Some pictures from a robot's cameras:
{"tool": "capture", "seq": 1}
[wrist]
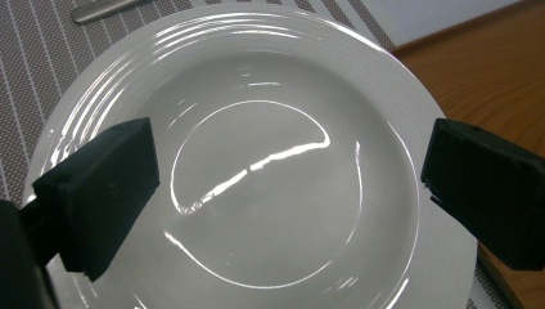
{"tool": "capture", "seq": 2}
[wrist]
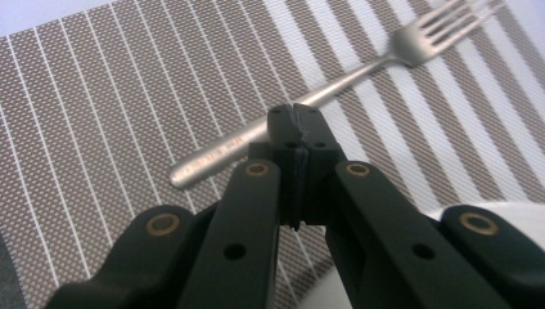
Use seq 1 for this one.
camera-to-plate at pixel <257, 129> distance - 17.3 centimeters.
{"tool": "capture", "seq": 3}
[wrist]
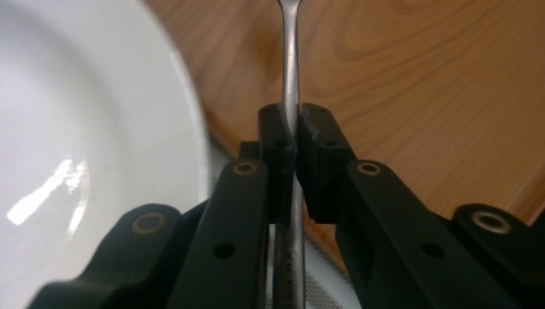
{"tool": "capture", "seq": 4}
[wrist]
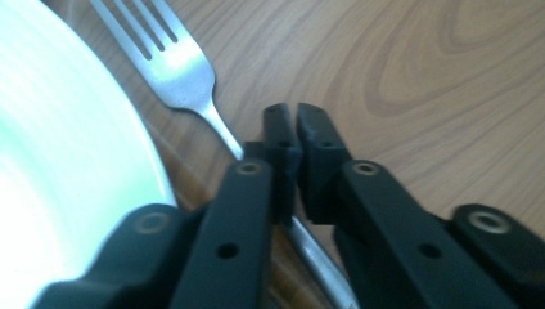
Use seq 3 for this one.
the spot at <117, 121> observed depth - 11.5 centimeters.
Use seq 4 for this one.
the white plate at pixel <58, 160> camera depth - 7.6 centimeters.
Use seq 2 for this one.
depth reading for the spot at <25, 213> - 11.6 centimeters.
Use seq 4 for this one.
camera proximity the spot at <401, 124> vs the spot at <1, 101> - The spot at <1, 101>.
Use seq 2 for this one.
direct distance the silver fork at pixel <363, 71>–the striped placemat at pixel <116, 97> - 12.1 centimeters.
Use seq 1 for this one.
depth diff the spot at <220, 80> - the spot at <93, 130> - 3.4 centimeters.
